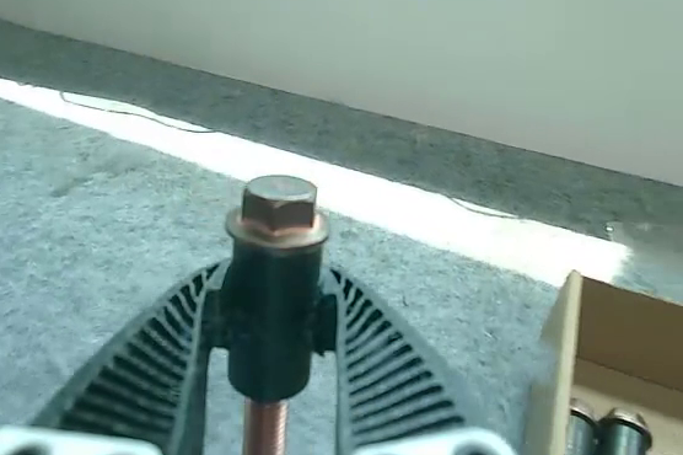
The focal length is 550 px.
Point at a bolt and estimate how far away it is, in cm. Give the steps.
Location: (280, 207)
Edge pixels: (242, 202), (316, 202)
Size in pixels = 316 - 242 = 74 px
Real size ≈ 1.4 cm
Depth = focal length · real size / size in pixels = 550 · 1.4 / 74 = 10.4 cm
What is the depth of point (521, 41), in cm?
42.1
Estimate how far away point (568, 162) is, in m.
0.44
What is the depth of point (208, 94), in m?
0.51
